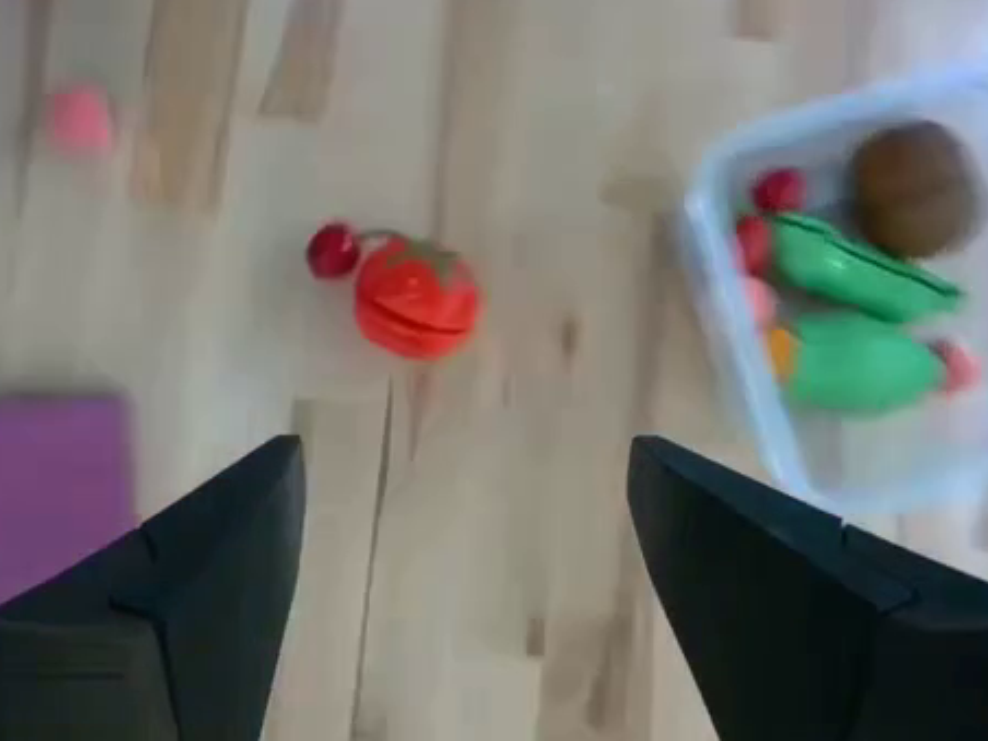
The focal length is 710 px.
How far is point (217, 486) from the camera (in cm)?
8.4
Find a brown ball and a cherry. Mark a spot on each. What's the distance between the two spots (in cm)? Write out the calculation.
Brown ball: pixel (910, 169), depth ≈ 33.0 cm
Cherry: pixel (331, 250), depth ≈ 32.9 cm
Difference across the image ≈ 27.4 cm
Depth difference = 33.0 - 32.9 = 0.1 cm
Total distance = √(difference across the image² + depth difference²) = √(27.4² + 0.1²) = 27.4 cm
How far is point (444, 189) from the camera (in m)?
0.349
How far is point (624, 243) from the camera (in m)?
0.358
